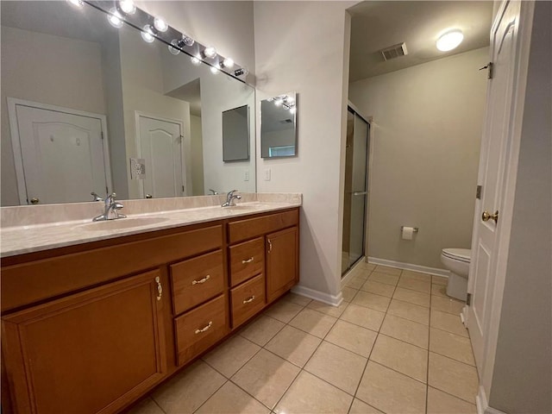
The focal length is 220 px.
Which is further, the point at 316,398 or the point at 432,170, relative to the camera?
the point at 432,170

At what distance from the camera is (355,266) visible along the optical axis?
252 centimetres

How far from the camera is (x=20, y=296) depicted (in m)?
0.64

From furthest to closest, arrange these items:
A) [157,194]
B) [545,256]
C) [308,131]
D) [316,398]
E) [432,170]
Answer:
[432,170], [308,131], [157,194], [316,398], [545,256]

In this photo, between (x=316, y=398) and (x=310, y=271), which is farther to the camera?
(x=310, y=271)

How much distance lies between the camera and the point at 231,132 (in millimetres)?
2008

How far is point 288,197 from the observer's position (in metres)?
1.97

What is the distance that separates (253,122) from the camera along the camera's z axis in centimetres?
213

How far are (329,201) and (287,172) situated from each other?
18.5 inches

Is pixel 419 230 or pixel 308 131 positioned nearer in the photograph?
pixel 308 131

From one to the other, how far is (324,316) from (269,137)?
5.26 feet

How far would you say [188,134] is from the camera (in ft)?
5.49

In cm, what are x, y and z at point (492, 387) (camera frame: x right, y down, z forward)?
(89, 74, 90)

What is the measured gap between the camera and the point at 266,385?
1.12 metres

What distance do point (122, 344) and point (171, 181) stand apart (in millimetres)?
1026

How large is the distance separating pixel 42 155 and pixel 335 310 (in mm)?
2064

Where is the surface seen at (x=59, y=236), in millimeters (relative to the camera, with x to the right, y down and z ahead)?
(-772, 106, 776)

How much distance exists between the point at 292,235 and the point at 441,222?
170cm

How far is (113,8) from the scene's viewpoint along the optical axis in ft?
4.00

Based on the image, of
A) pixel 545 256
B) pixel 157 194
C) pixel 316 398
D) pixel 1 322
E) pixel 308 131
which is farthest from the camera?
pixel 308 131

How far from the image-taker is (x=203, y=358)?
4.28ft

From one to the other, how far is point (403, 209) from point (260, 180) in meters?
1.70

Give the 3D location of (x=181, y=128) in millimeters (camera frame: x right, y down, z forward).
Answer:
(-705, -589, 1628)
